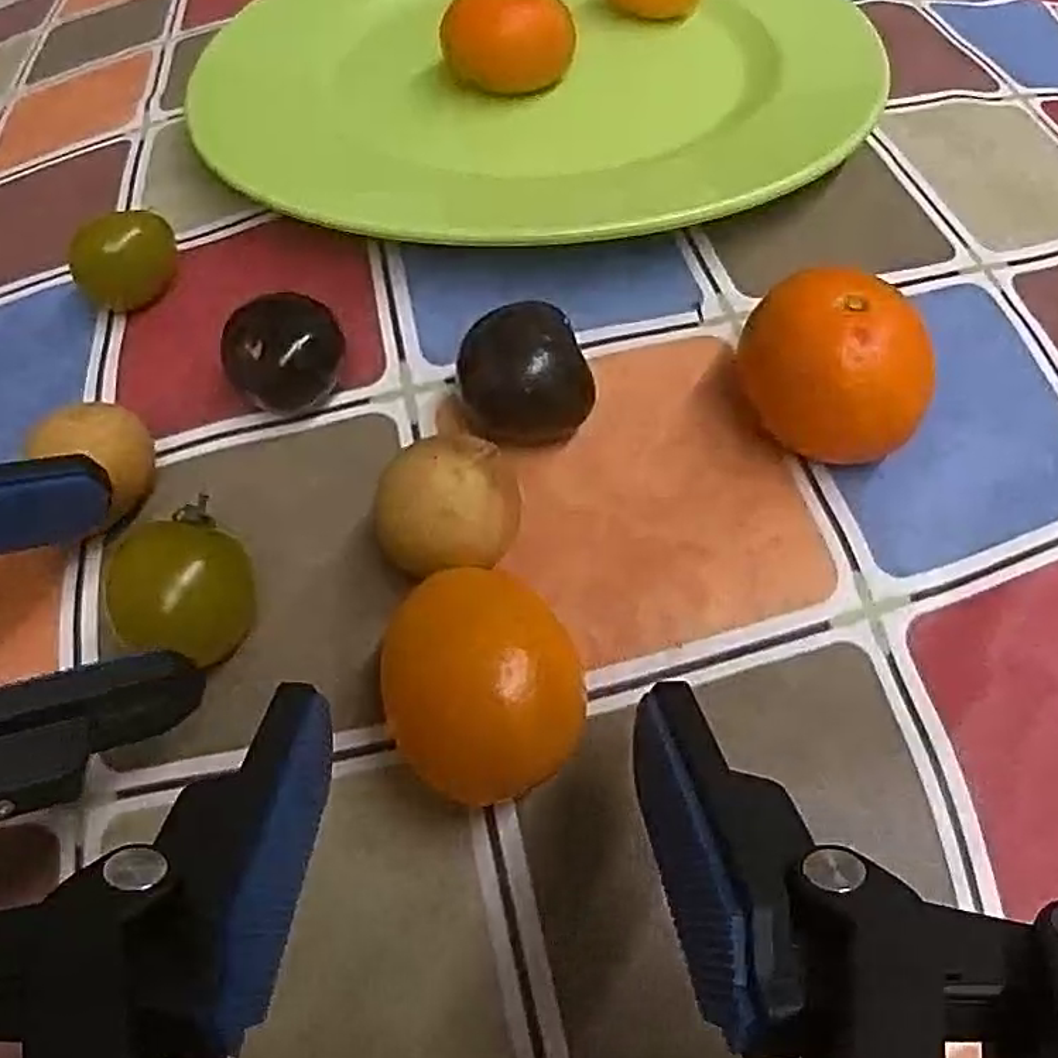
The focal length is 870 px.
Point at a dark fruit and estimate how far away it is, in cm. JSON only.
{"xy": [527, 384], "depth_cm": 16.5}
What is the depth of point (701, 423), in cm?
17.7
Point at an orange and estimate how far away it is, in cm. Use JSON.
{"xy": [480, 671], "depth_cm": 12.4}
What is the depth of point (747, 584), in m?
0.156
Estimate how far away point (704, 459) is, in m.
0.172
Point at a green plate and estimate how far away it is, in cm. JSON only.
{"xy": [324, 105], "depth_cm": 25.4}
